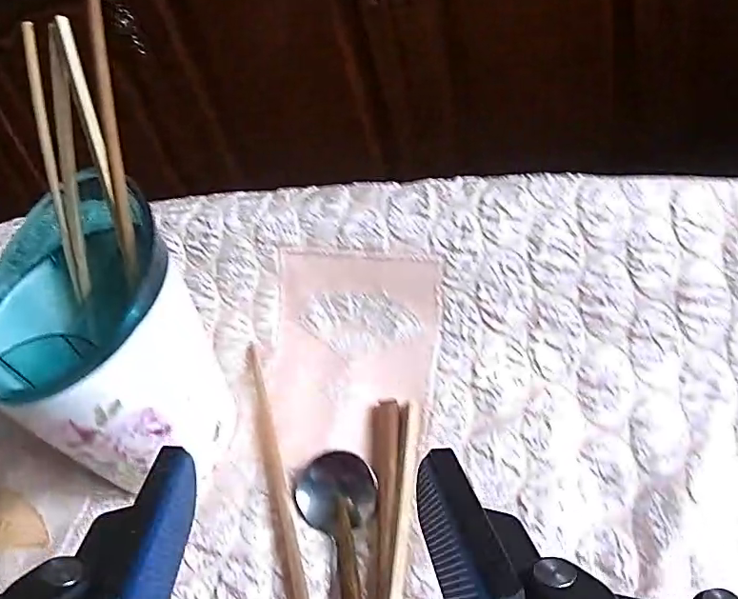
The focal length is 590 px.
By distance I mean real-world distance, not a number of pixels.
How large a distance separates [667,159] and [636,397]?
2.482 ft

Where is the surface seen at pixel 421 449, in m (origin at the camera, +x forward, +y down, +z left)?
(0.288, 0.075, -0.027)

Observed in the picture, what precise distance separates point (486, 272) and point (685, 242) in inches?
4.53

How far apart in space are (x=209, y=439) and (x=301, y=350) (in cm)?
7.8

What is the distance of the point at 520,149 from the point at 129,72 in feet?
2.226

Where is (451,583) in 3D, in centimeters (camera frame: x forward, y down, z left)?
(9.4, 5.0, -1.6)

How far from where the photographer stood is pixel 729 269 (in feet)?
0.903

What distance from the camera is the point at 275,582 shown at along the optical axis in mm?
254

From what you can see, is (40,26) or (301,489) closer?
(301,489)

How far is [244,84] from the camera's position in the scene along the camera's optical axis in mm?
903

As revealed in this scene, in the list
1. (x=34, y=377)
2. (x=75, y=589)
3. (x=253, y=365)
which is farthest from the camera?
(x=253, y=365)

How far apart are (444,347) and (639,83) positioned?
2.297 ft

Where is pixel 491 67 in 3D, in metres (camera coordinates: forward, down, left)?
(0.822, -0.347, -0.191)

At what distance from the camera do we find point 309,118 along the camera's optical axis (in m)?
0.940

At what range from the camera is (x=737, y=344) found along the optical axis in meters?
0.266

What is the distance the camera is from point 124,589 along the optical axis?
0.074 metres

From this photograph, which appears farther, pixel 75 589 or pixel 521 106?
pixel 521 106

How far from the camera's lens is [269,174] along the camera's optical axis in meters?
1.039

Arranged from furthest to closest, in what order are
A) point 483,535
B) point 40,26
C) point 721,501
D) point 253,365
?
1. point 40,26
2. point 253,365
3. point 721,501
4. point 483,535

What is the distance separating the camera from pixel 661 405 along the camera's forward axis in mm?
268

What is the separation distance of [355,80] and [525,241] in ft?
2.125

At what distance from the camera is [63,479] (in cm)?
31.8

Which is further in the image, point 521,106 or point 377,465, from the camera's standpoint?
point 521,106
